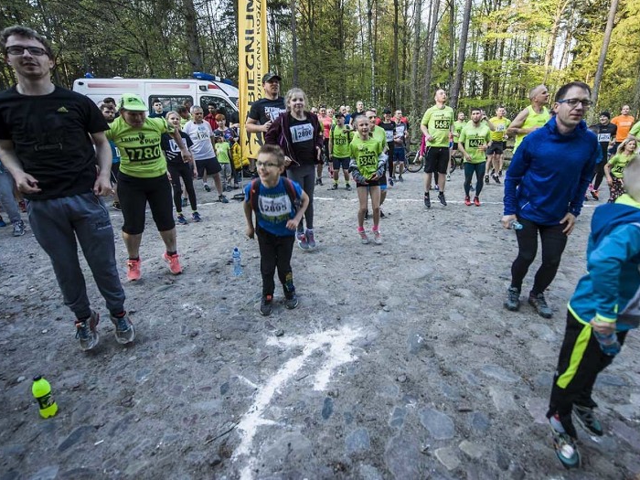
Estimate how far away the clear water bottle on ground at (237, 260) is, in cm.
434.8
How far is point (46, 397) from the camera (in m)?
2.262
